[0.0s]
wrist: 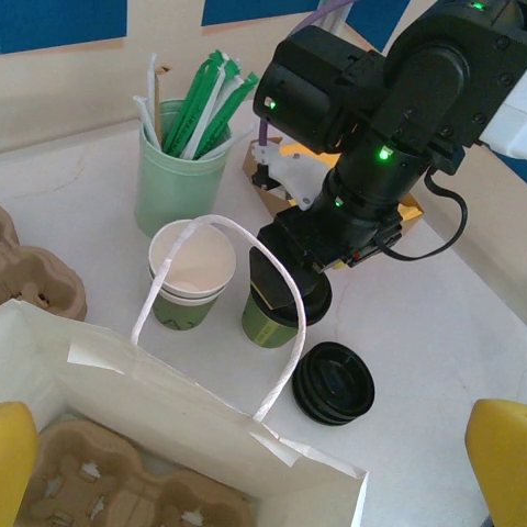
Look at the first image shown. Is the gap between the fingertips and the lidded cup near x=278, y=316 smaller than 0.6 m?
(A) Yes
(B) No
A
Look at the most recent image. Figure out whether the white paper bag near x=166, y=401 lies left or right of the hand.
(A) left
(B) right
A
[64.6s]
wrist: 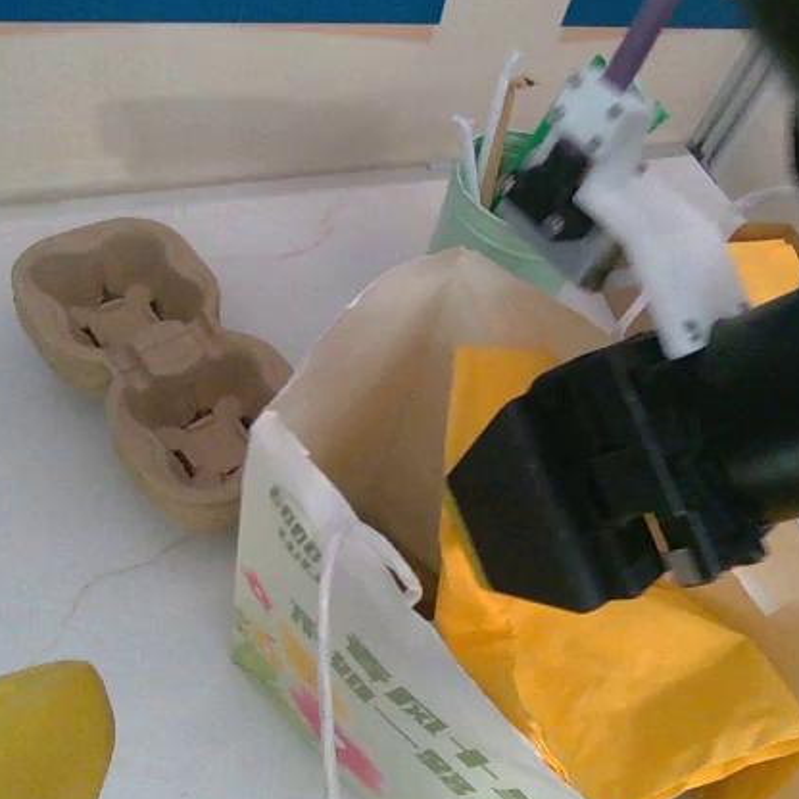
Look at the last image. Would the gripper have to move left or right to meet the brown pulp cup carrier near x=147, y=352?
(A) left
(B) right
A
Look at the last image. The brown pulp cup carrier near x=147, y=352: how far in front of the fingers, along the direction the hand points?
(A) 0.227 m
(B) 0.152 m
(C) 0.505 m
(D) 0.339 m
D
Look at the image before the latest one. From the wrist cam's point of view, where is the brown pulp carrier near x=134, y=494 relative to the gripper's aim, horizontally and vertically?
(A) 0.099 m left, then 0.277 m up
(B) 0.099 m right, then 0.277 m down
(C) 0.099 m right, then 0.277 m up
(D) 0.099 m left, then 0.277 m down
D
